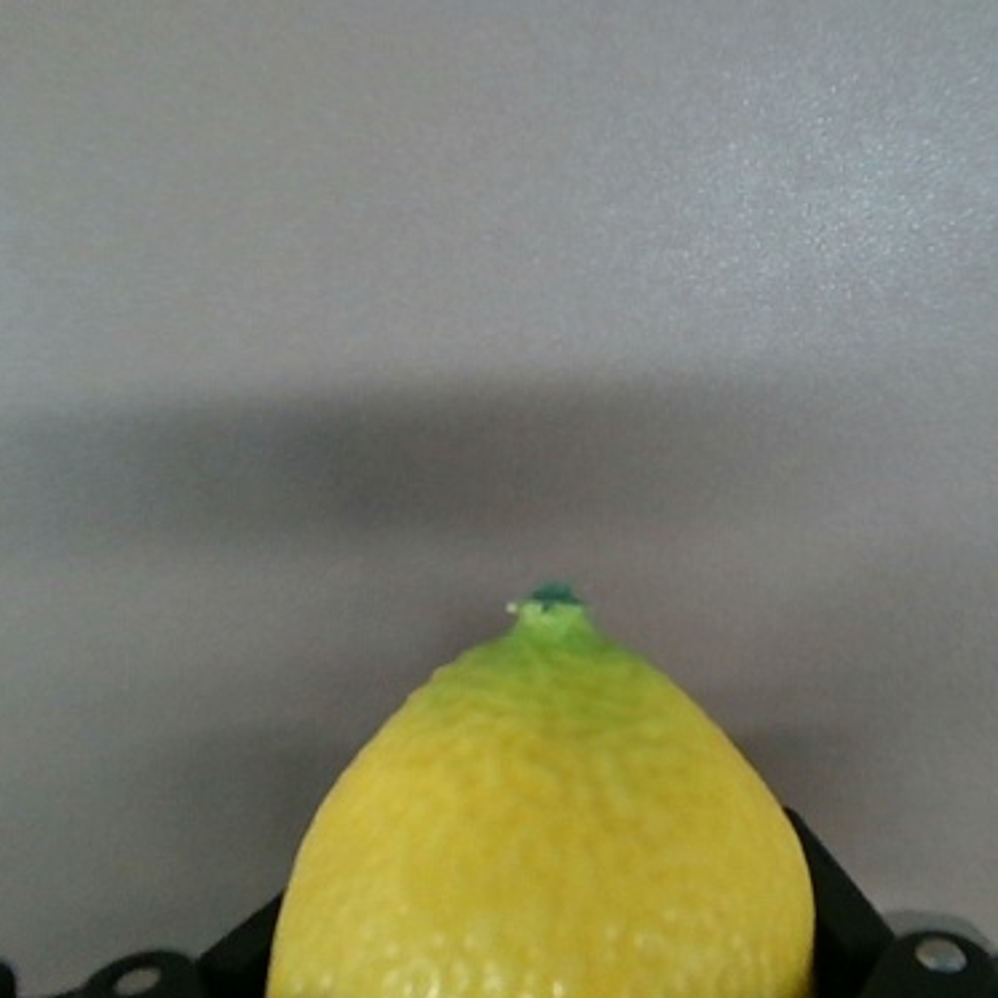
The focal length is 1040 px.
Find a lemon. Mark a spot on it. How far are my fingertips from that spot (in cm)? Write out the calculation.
Where the fingertips would meet: pixel (585, 841), depth: about 16.4 cm
Lemon: pixel (549, 900), depth: about 9.3 cm
Ahead = object depth - fingertip depth = 9.3 - 16.4 = -7.1 cm
Right of the fingertips: about 0.1 cm
Down from the fingertips: about -2.0 cm
Distance = sqrt(ahead^2 + right^2 + down^2) = sqrt((-7.1)^2 + 0.1^2 + (-2.0)^2) = 7.4 cm
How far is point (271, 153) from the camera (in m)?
0.189
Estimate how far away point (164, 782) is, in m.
0.206
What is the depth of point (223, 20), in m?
0.186
